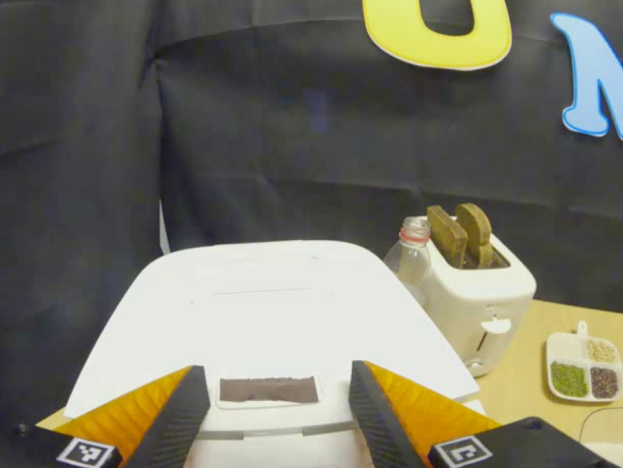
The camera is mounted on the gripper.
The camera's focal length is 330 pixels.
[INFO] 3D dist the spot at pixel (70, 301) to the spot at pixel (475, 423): 0.708 meters
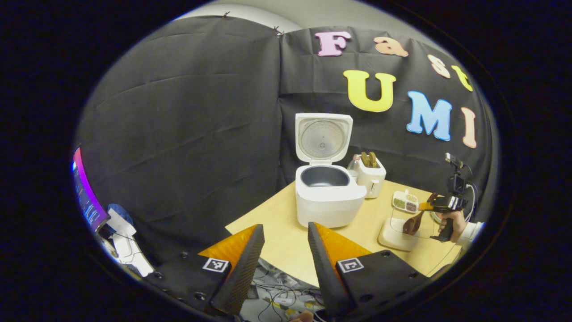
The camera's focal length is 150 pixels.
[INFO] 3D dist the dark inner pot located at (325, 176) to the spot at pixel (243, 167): 0.574 meters
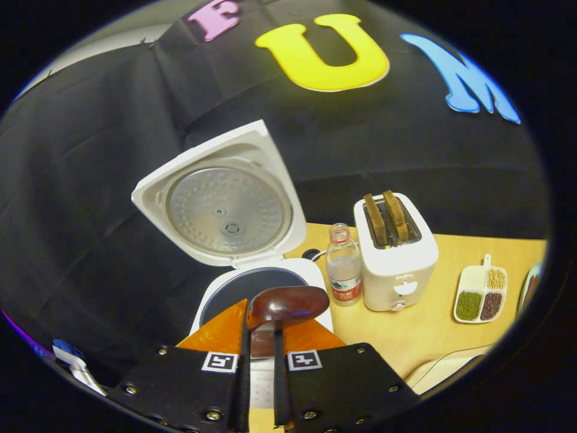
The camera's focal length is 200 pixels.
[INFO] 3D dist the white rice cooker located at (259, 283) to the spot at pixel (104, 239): 0.769 meters
